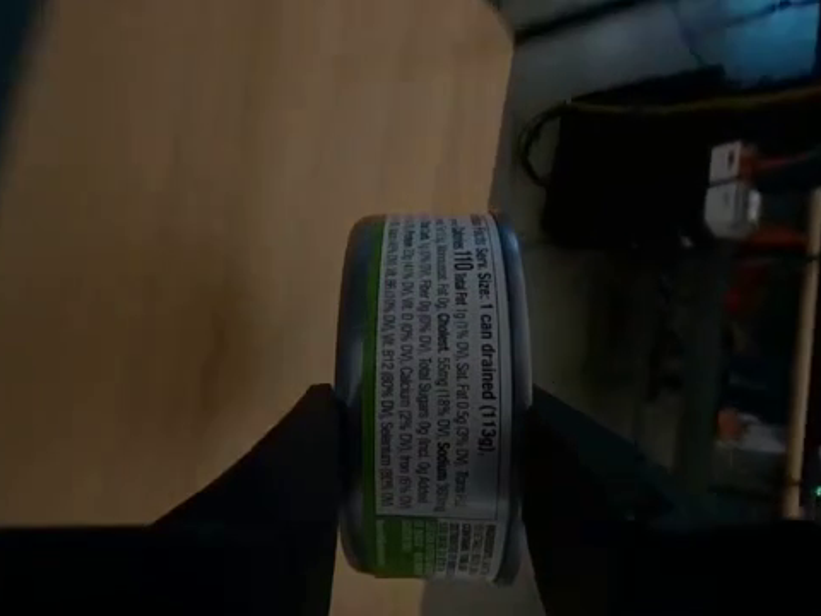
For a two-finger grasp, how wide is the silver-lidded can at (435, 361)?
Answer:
3.1 cm
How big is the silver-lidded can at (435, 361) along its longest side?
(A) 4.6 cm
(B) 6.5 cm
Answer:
B
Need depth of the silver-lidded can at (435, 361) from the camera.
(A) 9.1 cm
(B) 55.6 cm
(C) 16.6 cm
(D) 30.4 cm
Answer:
A
